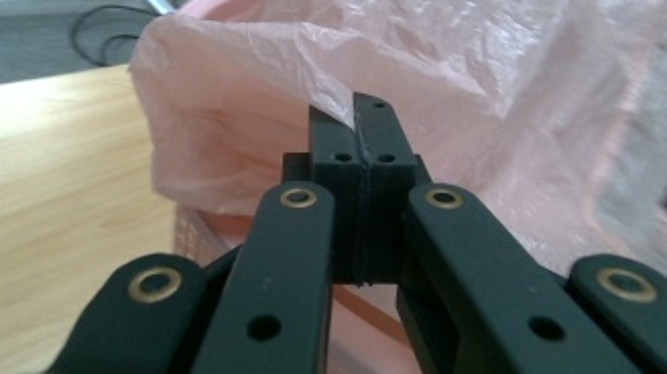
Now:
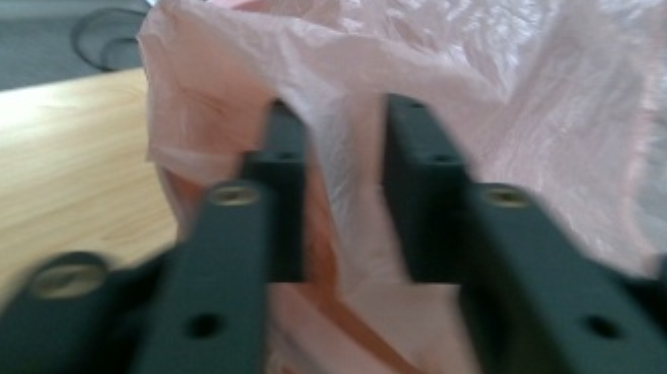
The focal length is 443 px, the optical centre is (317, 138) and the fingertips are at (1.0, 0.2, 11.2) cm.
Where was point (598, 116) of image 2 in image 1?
[579, 118]
